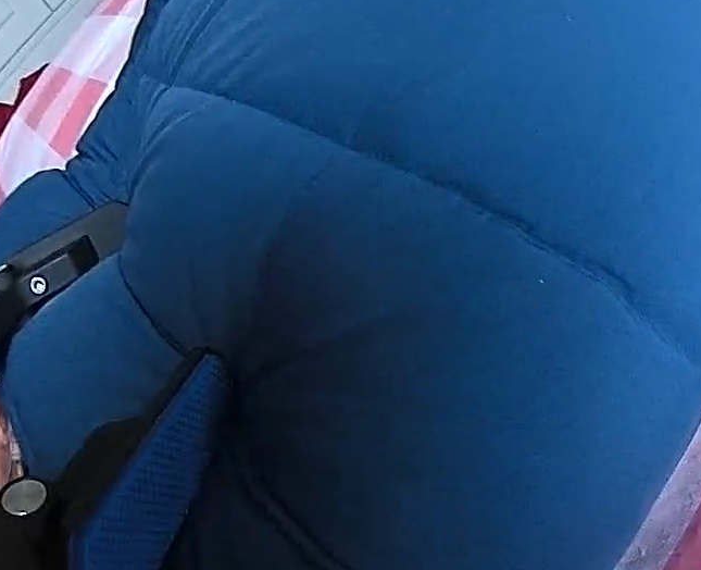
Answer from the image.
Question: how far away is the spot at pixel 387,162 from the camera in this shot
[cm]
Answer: about 10.4 centimeters

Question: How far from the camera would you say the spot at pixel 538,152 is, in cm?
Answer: about 9.6 centimeters

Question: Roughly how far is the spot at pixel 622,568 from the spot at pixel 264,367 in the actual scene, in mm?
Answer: about 76 millimeters

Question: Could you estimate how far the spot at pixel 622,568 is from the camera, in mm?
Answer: about 114 millimeters

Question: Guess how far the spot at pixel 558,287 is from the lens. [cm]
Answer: about 9.2 centimeters

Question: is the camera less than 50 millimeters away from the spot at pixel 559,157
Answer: no

